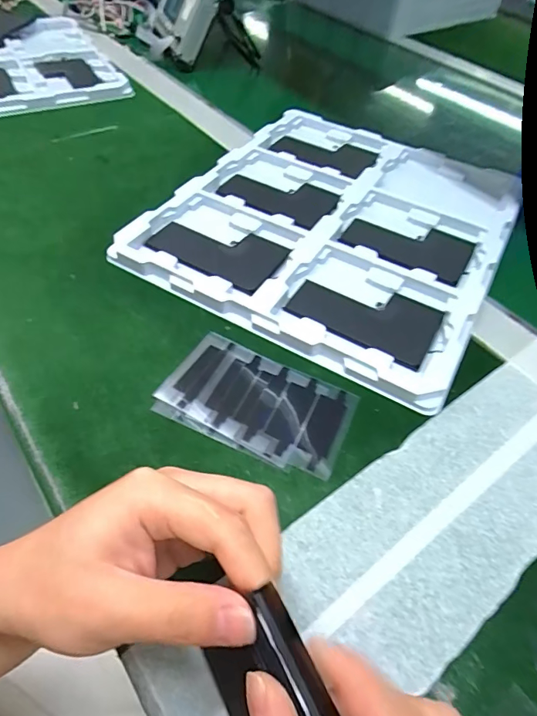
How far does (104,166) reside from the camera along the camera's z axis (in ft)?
1.467

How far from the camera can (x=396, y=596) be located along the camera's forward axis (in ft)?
0.710

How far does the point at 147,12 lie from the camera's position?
0.693 metres

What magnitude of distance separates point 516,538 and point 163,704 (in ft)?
0.640

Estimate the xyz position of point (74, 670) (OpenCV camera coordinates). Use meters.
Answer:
(-0.152, 0.244, 0.339)

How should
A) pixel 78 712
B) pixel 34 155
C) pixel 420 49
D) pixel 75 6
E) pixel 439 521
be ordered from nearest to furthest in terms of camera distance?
pixel 439 521, pixel 78 712, pixel 34 155, pixel 75 6, pixel 420 49

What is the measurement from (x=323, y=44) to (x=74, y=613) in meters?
1.023

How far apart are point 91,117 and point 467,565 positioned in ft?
1.931

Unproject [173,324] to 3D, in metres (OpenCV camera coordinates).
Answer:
(-0.069, -0.024, 0.315)

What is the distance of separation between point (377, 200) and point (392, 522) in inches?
12.29

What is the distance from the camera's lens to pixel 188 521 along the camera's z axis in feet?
0.511

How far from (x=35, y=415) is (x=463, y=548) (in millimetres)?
256

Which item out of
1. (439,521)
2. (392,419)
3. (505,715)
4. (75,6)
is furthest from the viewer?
(75,6)

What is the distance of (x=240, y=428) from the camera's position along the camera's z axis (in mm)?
266

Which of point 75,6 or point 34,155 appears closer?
point 34,155

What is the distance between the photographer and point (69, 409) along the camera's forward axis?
267 mm

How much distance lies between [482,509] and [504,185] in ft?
1.126

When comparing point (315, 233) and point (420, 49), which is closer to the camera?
point (315, 233)

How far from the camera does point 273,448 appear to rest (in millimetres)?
260

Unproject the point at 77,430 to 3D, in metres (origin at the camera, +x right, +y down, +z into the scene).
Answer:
(-0.114, 0.043, 0.258)

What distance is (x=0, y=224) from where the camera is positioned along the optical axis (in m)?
0.376

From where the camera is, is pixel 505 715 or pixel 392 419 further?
pixel 392 419

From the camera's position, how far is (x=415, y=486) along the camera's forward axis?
25.3cm
